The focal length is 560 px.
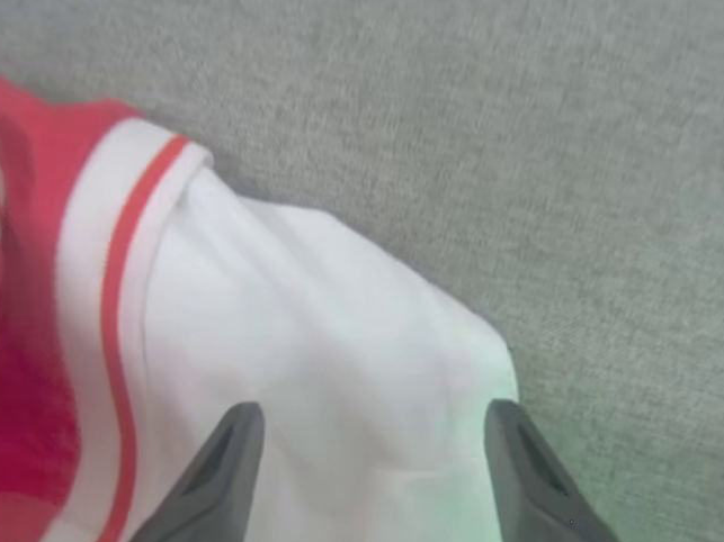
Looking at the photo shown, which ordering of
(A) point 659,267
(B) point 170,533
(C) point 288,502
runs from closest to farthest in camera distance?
1. (B) point 170,533
2. (C) point 288,502
3. (A) point 659,267

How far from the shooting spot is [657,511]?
4.62 inches

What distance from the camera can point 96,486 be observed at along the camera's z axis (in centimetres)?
11.1

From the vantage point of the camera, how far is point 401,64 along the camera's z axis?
0.15 metres

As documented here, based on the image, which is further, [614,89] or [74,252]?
[614,89]

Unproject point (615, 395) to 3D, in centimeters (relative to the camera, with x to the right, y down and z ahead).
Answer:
(5.7, 2.8, 12.4)

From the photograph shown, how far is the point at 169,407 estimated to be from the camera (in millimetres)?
112

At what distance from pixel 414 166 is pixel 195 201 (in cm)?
5.4

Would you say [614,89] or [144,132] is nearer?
[144,132]

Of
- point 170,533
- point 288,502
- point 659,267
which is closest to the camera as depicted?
point 170,533

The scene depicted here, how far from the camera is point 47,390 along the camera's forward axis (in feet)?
0.37

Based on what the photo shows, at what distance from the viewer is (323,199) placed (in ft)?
0.45

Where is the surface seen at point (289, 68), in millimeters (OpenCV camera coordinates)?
(-19, -52, 149)

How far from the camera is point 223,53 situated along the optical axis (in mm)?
151

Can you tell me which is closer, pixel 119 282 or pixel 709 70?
pixel 119 282

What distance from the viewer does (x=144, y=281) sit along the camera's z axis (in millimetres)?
114

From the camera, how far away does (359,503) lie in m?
0.11

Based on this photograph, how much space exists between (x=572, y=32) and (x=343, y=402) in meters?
0.11

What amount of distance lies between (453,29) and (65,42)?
0.10 metres

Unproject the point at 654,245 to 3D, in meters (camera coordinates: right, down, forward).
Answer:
(0.069, -0.006, 0.132)

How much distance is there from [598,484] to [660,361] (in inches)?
1.23

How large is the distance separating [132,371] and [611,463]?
0.10m

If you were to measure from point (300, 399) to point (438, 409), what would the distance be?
2.8cm
